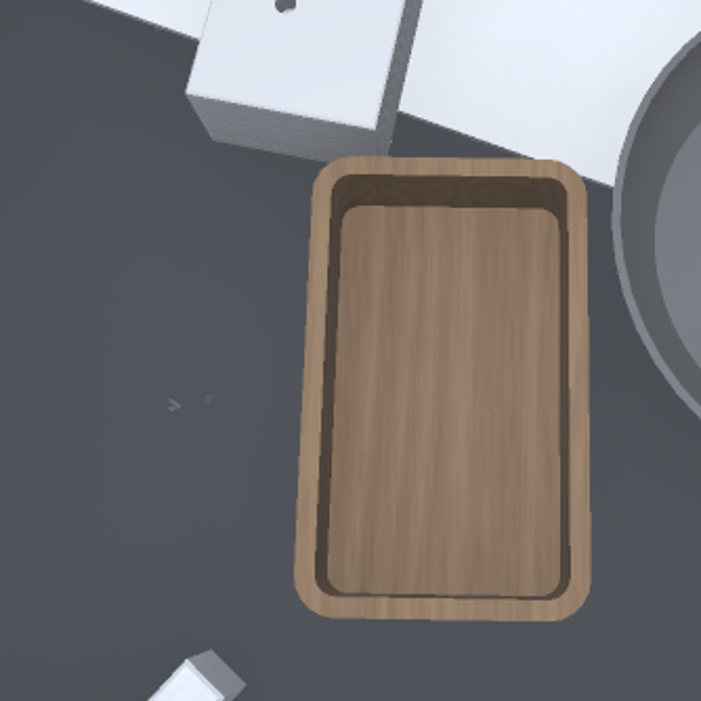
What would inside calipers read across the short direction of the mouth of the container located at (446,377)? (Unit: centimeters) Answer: 4.7
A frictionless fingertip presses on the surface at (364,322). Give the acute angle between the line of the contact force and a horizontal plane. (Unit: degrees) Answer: 90
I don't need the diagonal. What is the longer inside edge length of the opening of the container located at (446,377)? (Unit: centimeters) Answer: 8.1
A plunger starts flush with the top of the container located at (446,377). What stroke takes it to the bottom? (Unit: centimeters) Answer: 2.1
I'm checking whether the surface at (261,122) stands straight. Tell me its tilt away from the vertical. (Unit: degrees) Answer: 0
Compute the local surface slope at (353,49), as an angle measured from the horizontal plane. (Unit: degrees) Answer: 0
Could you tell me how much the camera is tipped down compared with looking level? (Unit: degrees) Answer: 78
